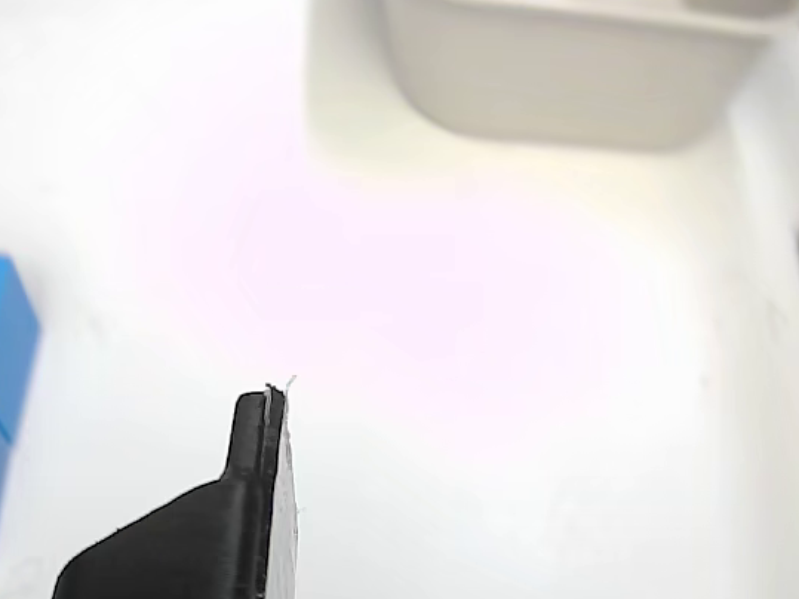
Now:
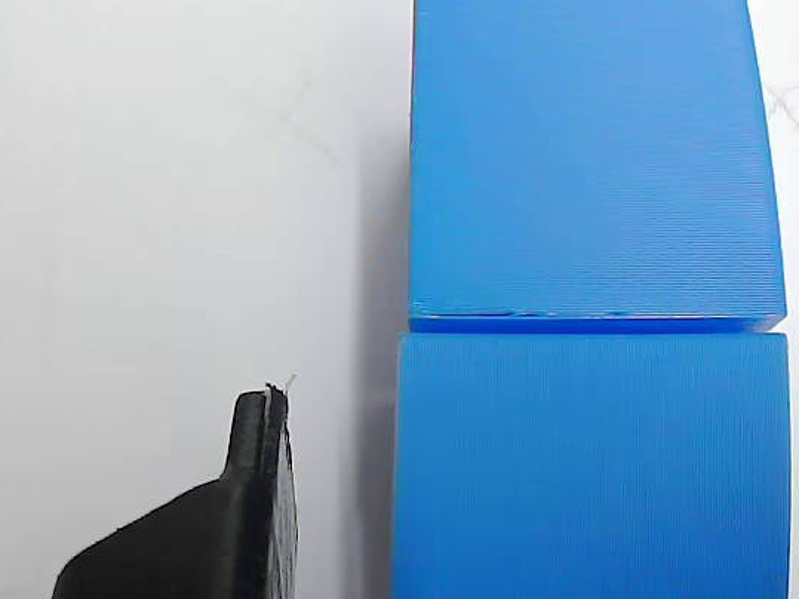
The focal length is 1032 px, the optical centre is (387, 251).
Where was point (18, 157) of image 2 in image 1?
out of view
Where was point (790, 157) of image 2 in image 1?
[92, 340]
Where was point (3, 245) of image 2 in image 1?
out of view
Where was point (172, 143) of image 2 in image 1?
out of view
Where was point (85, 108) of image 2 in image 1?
out of view
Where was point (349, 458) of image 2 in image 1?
out of view
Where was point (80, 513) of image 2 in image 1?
out of view
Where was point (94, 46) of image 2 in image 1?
out of view
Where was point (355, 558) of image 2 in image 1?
out of view
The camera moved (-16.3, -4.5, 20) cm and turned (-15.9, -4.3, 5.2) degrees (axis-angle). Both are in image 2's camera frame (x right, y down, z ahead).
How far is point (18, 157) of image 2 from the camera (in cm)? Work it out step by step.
Match in image 1: out of view, so can't triangulate
Depth by eye ≈ 18.6 cm
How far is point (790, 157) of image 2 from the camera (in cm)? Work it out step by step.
Match in image 1: (92, 340)
Lens distortion: too large to triangulate
Depth by eye ≈ 18.2 cm
